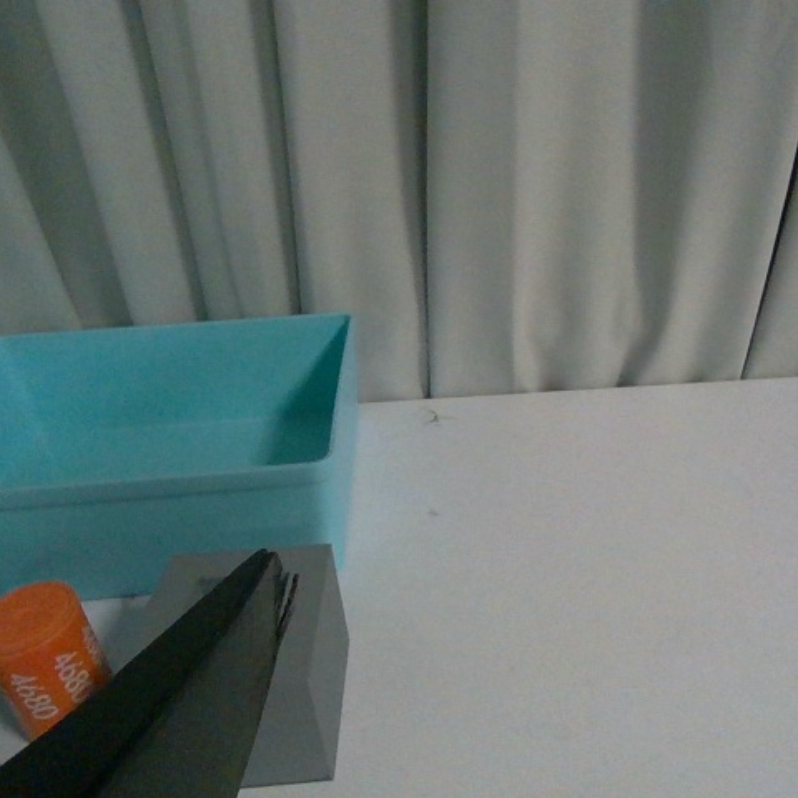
Query: Is moving up or moving down in the wrist cam view what aims the gripper at the orange cylinder @ column 32, row 639?
Result: down
Query: In this wrist-cam shot, is the orange cylinder @ column 32, row 639 right of the fingers? Return a boolean.
Result: false
Query: The orange cylinder @ column 32, row 639 — depth? Round it. Spell it out.
Result: thirty-one centimetres
